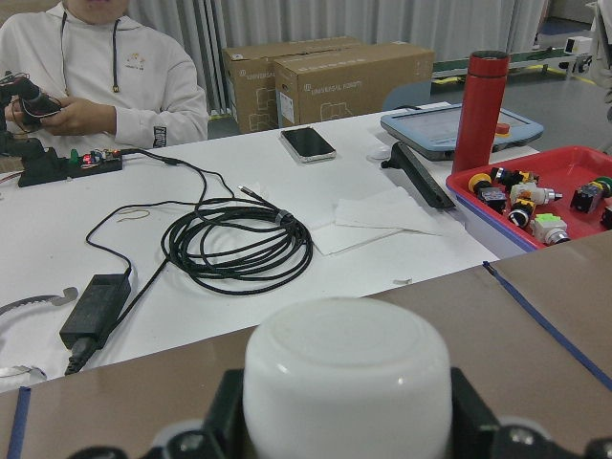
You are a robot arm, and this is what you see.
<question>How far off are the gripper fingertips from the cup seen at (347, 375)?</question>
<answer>I'd put it at 5.8 cm.</answer>
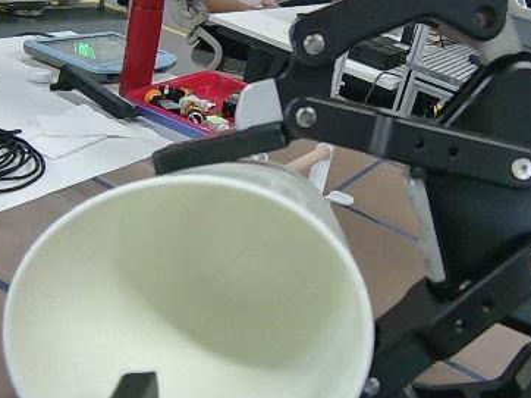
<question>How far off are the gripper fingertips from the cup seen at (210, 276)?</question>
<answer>I'd put it at 7.3 cm.</answer>
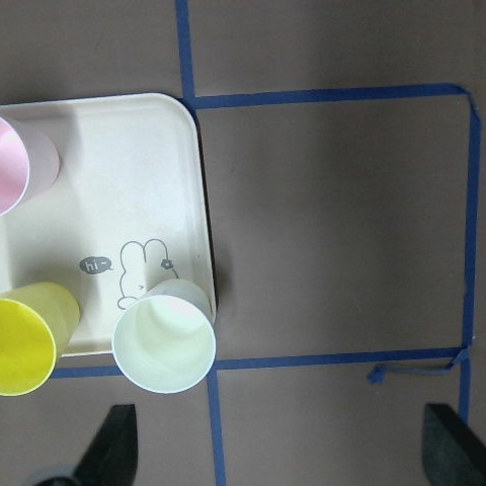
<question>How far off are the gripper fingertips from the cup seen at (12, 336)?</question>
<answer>I'd put it at 31.7 cm.</answer>
